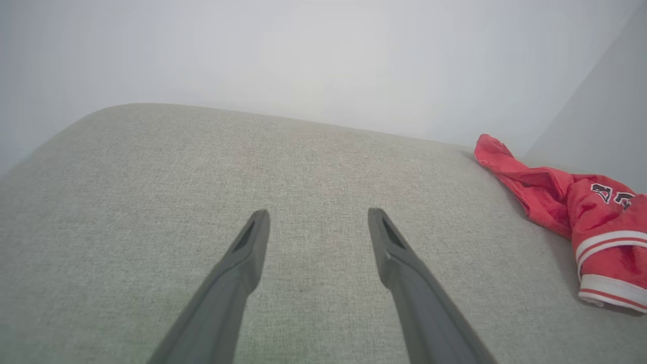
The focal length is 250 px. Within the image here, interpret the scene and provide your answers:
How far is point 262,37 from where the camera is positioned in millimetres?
479

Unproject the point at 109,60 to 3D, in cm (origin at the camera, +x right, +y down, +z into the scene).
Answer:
(-41.9, -22.1, 47.0)

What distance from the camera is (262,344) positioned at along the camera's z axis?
0.518 feet

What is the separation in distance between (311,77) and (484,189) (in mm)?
396

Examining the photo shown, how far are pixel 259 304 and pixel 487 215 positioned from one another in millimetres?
252

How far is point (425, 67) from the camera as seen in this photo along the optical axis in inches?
21.85

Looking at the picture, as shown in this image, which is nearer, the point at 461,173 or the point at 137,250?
the point at 137,250

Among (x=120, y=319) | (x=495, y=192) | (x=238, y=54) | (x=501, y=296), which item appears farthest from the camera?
(x=238, y=54)

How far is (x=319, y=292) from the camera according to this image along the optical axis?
0.614ft

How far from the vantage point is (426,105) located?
614 mm

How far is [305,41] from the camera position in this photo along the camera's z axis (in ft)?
1.62

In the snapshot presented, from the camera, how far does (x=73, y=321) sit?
0.15 metres

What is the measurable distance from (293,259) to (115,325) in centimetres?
12.4

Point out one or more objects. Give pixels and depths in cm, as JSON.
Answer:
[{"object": "garment", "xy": [581, 213], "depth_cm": 26.2}]

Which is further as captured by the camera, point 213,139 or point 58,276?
point 213,139

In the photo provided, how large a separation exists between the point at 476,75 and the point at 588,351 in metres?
0.57

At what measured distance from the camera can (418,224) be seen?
248 mm

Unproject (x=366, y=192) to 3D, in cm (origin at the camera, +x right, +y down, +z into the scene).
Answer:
(4.8, 2.1, 27.4)
